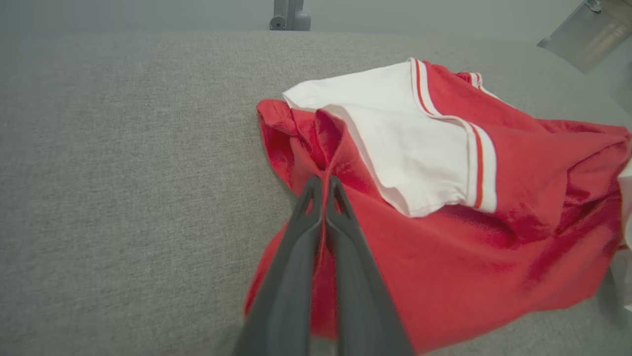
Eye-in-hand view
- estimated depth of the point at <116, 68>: 7.6 in
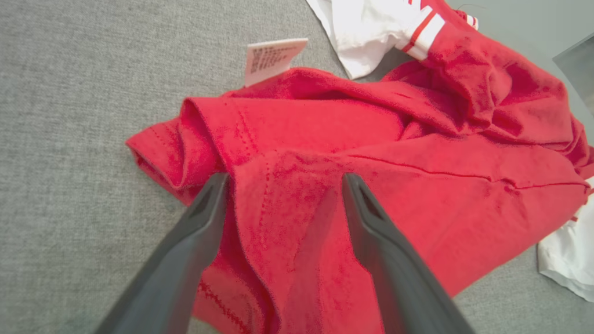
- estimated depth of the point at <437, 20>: 7.2 in
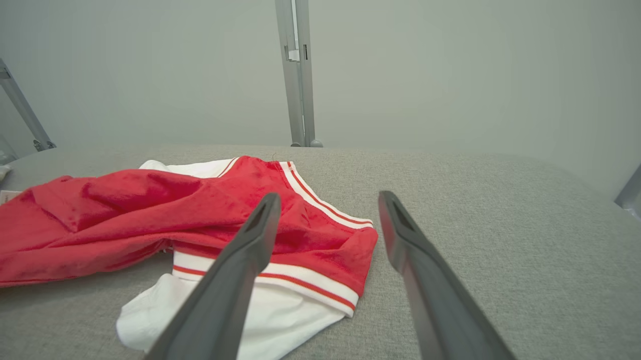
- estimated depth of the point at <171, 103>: 29.5 in
